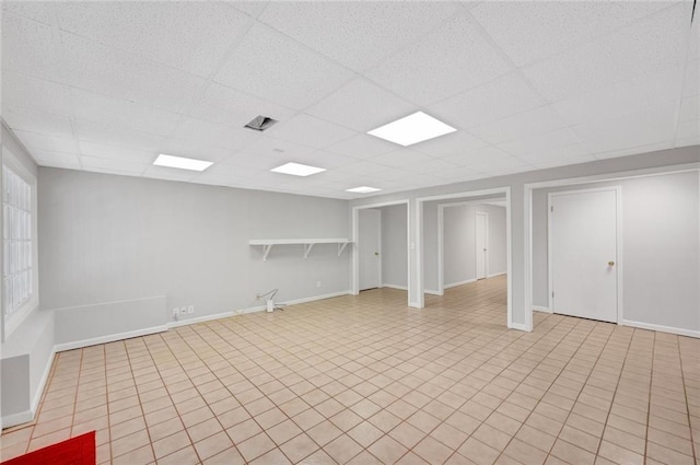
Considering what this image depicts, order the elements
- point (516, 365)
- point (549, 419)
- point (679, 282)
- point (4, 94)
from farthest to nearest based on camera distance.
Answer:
point (679, 282) → point (516, 365) → point (549, 419) → point (4, 94)

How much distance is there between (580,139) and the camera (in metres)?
2.99

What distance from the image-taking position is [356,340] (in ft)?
13.5

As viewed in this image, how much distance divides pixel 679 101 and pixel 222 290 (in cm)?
610

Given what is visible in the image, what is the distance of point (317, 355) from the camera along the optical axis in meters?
3.63

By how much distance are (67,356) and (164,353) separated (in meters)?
1.18

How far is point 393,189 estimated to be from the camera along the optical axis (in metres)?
6.07

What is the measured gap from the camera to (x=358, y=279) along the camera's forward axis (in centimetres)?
760

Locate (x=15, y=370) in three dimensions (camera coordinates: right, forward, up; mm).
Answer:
(-2673, 2346, -1102)

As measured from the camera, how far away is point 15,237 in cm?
308

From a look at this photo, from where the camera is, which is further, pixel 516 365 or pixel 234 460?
pixel 516 365

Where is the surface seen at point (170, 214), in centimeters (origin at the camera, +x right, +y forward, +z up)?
(-297, 484, 29)

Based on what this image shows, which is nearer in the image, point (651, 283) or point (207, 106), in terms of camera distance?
point (207, 106)

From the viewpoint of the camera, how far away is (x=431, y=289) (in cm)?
746

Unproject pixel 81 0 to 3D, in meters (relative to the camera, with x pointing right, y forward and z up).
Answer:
(-1.08, 1.18, 0.93)

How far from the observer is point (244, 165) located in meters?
3.90

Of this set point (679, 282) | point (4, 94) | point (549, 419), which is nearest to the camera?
point (4, 94)

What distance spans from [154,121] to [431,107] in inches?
88.2

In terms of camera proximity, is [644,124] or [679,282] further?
[679,282]

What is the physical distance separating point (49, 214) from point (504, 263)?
1190 cm

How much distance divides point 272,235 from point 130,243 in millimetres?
2410

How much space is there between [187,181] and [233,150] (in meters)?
2.23

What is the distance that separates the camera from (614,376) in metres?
3.01
